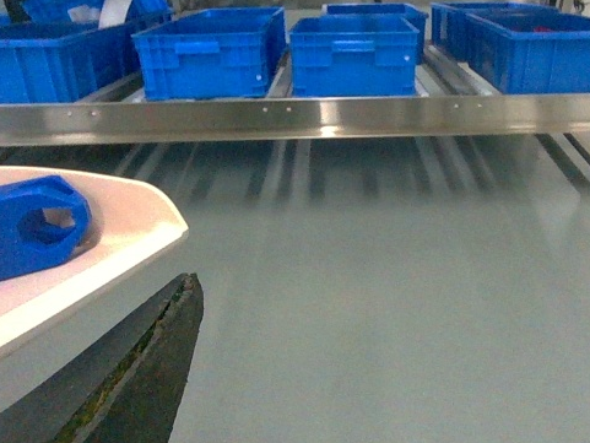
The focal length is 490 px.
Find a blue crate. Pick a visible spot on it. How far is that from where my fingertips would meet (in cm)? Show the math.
Where the fingertips would meet: pixel (395, 292), depth ~ 10.1 cm
Blue crate: pixel (344, 54), depth ~ 117.9 cm
Forward = object depth - fingertip depth = 117.9 - 10.1 = 107.8 cm
Right of the fingertips ~ -2.9 cm
Down from the fingertips ~ -32.8 cm
Straight-line distance = sqrt(forward**2 + right**2 + down**2) = sqrt(107.8**2 + (-2.9)**2 + (-32.8)**2) = 112.7 cm
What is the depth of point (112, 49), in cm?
135.5
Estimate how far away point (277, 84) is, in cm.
132.7
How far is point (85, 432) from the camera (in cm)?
6.4
